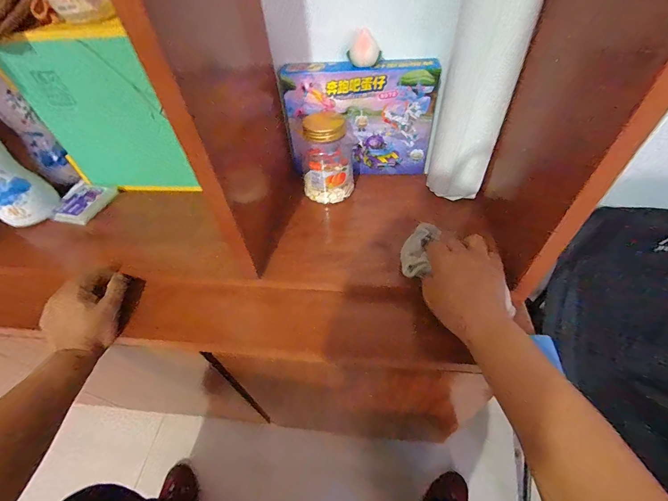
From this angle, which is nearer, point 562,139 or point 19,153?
point 562,139

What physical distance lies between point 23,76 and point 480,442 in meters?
1.181

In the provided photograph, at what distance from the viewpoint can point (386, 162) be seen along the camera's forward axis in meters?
0.528

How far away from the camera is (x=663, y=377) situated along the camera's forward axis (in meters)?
0.640

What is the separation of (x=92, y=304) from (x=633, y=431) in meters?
1.072

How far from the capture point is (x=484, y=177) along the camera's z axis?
0.463m

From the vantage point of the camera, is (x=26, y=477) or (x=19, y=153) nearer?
(x=26, y=477)

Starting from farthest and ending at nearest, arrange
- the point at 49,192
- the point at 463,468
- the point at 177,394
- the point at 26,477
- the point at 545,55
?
the point at 177,394 → the point at 463,468 → the point at 49,192 → the point at 545,55 → the point at 26,477

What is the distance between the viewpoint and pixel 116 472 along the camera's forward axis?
2.535ft

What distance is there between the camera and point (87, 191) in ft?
1.737

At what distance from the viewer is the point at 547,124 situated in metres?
0.418

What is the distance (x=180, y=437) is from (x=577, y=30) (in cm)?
118.7

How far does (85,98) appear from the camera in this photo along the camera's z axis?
0.450 m

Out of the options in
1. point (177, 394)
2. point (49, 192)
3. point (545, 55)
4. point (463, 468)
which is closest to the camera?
point (545, 55)

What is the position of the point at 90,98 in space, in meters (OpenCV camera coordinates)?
(-0.368, -0.229, 0.452)

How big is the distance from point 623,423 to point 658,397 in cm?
10.2

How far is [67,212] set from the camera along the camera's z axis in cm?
50.2

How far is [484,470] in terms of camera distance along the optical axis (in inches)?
28.68

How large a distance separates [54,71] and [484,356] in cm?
63.9

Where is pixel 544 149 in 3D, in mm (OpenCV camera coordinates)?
(300, -144, 427)

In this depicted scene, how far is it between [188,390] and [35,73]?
2.968ft

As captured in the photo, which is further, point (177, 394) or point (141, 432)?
point (177, 394)

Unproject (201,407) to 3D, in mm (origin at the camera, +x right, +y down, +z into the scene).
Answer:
(-435, 516, 984)
